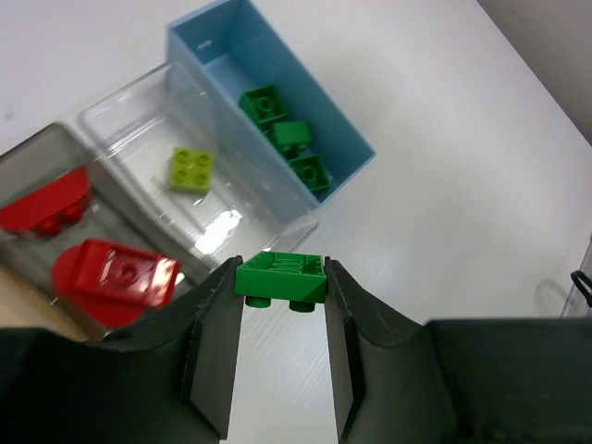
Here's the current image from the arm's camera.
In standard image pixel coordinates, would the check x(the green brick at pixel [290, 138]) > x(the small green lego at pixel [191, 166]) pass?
yes

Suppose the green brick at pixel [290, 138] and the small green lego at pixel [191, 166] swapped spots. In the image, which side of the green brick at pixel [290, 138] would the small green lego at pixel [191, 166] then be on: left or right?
right

